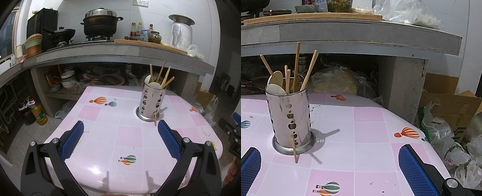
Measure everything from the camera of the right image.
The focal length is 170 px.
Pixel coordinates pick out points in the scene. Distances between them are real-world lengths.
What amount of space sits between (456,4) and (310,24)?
1.128 m

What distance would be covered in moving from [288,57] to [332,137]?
0.711m

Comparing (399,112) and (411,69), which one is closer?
(411,69)

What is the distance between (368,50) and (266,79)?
58.6 centimetres

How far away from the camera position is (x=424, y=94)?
84.5cm

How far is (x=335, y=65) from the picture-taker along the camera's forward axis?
2.567 ft

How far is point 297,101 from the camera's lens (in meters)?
0.347

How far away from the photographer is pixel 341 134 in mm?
487

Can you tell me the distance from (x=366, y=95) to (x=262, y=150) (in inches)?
20.76

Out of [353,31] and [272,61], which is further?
[272,61]

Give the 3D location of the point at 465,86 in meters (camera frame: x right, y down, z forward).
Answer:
(0.923, -0.099, 1.301)

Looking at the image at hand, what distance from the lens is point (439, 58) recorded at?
602mm

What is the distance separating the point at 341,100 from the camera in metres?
0.656

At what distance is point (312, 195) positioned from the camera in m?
0.297

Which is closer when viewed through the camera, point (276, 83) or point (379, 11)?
point (276, 83)

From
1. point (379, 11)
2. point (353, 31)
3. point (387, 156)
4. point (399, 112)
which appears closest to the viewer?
point (387, 156)

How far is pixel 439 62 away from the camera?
3.883 ft

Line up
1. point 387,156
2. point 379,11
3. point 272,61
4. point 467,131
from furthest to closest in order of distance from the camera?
point 467,131, point 272,61, point 379,11, point 387,156

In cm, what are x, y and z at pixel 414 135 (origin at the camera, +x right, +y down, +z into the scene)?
(17.2, 11.6, 51.3)

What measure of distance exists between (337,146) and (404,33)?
392 millimetres

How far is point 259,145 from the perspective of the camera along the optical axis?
394 millimetres

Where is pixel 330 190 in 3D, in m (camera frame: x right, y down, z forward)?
(-0.058, 0.195, 0.317)

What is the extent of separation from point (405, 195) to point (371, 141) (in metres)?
0.190
